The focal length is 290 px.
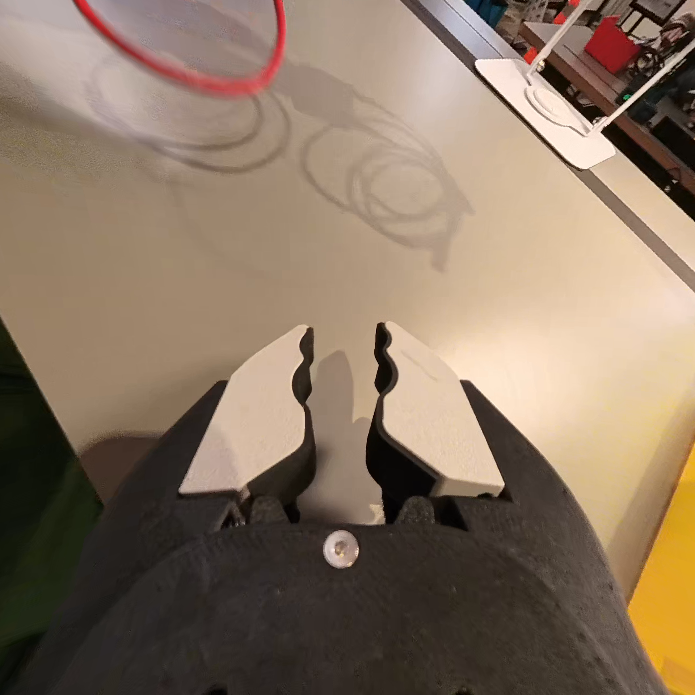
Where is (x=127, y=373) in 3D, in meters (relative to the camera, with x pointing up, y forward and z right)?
(-0.013, 0.142, -0.107)

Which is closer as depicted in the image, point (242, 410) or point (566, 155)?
point (242, 410)

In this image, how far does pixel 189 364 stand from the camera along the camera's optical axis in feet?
0.498

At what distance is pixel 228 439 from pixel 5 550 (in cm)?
16.0

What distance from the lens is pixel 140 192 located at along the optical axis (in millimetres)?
182

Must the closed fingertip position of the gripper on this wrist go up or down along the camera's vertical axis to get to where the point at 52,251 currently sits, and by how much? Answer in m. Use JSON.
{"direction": "up", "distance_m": 0.042}

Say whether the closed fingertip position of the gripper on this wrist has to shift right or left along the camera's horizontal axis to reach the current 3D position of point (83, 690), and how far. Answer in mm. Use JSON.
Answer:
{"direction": "left", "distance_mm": 32}

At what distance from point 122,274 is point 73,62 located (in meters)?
0.182

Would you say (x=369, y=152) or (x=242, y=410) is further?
(x=369, y=152)

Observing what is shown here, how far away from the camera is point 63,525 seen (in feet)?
0.477

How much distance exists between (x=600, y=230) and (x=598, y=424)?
259 mm

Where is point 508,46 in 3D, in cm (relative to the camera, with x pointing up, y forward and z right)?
(52.6, 51.0, 28.2)

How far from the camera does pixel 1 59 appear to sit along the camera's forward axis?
0.188 m

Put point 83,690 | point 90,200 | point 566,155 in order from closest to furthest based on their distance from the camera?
1. point 83,690
2. point 90,200
3. point 566,155

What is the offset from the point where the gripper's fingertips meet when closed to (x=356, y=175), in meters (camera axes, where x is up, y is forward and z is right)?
(0.140, 0.108, 0.009)

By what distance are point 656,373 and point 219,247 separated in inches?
15.31

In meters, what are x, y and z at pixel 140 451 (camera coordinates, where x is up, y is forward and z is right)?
(-0.047, 0.131, -0.093)

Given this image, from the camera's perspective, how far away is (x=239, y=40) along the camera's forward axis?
0.904 feet

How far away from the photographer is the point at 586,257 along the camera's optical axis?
31.5 centimetres

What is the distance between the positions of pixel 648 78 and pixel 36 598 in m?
2.034

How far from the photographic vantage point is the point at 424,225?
25.4 cm

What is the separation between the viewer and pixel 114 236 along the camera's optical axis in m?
0.166

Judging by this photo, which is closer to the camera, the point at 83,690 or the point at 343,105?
the point at 83,690

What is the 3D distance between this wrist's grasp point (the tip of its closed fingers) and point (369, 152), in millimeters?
215

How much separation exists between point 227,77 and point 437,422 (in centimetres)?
33.0

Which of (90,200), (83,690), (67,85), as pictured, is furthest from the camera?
(67,85)

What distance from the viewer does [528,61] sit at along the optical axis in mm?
2543
